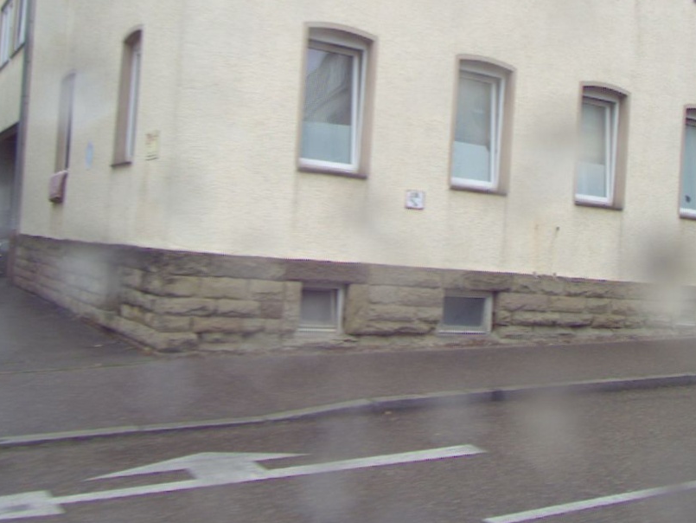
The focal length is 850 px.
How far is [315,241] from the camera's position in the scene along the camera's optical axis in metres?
9.65

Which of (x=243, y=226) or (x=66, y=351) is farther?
(x=243, y=226)

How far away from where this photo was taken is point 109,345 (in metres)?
9.16

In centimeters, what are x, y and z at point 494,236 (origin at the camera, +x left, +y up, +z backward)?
(-187, 31, -1094)

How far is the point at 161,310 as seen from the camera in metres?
8.76

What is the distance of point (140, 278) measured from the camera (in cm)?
895

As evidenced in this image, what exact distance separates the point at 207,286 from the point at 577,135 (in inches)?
237

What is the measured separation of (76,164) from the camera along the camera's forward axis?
479 inches

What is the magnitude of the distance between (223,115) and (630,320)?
6752 millimetres

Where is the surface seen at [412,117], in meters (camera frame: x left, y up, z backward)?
(-0.78, 1.67, -10.22)

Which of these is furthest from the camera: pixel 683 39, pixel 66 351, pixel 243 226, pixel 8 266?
pixel 8 266

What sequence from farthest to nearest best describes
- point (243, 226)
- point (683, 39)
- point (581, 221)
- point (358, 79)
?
point (683, 39), point (581, 221), point (358, 79), point (243, 226)

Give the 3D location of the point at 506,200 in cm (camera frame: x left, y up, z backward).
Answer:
(-205, 76, -1103)

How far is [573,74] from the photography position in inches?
452

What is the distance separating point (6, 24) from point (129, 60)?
10.3 m

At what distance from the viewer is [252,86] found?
9.16 m

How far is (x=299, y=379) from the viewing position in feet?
31.5

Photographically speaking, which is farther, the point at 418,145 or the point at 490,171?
the point at 490,171

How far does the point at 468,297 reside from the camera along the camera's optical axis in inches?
436

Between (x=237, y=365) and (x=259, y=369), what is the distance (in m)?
0.25

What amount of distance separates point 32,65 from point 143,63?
7.53 m

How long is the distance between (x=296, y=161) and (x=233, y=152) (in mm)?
758
